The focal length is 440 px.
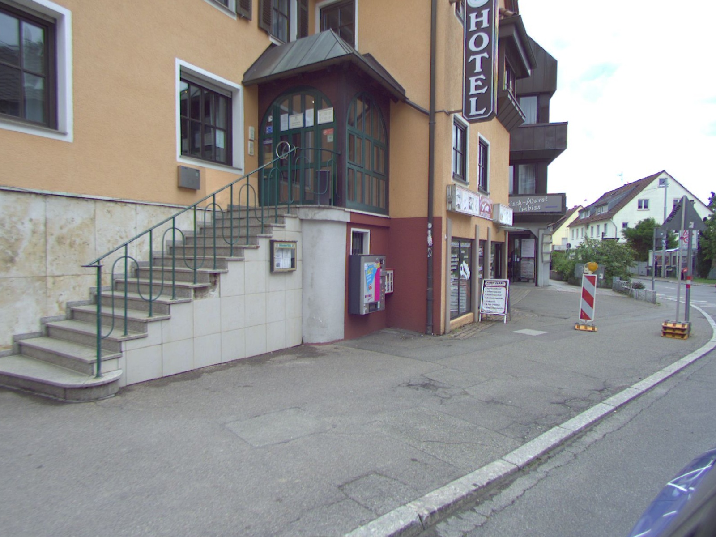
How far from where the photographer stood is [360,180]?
972cm

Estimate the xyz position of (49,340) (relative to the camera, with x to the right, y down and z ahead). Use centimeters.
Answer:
(-372, 83, 511)

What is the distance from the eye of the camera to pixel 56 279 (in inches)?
213

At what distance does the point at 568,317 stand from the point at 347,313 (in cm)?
735

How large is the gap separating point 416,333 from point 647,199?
6031cm

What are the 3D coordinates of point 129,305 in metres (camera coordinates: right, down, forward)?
(-2.90, 0.45, 5.45)

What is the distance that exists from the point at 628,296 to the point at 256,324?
54.1 feet

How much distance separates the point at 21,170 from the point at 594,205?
251ft

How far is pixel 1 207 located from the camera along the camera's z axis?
4867mm

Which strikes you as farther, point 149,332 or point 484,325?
point 484,325

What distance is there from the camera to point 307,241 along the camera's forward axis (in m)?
7.27

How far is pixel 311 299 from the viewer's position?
7318 millimetres

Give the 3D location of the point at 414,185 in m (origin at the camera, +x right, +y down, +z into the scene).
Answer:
(1.15, -1.65, 9.20)

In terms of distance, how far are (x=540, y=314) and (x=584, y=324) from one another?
8.84ft

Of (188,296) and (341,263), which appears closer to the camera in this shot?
(188,296)

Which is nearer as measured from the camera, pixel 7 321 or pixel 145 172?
pixel 7 321

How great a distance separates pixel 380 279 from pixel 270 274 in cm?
254

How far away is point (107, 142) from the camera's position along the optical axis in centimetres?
592

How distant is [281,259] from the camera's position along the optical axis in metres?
6.83

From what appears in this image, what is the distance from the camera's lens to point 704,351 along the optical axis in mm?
8384

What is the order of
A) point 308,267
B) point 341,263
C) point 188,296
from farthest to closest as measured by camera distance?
1. point 341,263
2. point 308,267
3. point 188,296

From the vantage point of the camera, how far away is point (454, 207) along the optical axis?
29.6 ft

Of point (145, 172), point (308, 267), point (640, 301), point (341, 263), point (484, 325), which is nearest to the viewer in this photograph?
point (145, 172)
